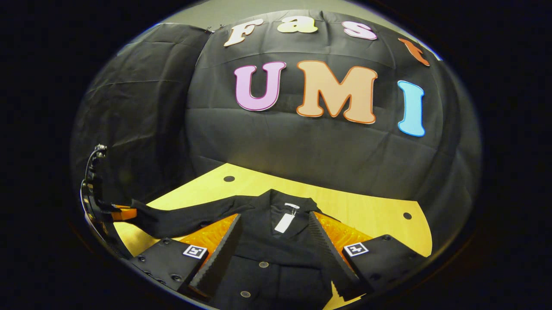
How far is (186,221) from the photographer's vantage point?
0.344m

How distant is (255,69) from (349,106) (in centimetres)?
51.4

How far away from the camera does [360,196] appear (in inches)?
21.32

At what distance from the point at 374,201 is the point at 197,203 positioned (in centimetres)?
73.3

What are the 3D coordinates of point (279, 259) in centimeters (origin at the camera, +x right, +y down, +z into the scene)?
(1.6, 24.4, 26.7)

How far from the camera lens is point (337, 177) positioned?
627 mm

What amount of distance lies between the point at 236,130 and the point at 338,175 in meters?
0.592

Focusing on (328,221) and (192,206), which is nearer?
(328,221)

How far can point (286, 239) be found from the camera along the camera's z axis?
1.099 ft

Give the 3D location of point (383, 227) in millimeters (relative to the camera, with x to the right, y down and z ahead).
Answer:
(393, 241, 348)

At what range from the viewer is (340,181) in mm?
626

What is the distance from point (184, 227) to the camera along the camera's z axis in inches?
12.67

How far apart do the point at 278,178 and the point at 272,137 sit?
22.8cm

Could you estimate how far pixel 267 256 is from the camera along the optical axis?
0.899 feet

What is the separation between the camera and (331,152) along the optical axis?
59.9cm

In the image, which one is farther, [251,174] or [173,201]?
[251,174]

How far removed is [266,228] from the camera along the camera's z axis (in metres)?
0.368

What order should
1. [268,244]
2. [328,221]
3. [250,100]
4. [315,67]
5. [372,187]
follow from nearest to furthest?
[328,221] < [268,244] < [315,67] < [372,187] < [250,100]

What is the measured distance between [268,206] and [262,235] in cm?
13.4

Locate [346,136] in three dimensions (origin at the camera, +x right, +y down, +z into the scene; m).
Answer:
(0.318, -0.156, 0.549)

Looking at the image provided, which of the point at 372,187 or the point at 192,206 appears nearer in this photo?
the point at 192,206

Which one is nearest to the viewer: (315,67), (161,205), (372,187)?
(161,205)

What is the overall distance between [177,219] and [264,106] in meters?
0.651
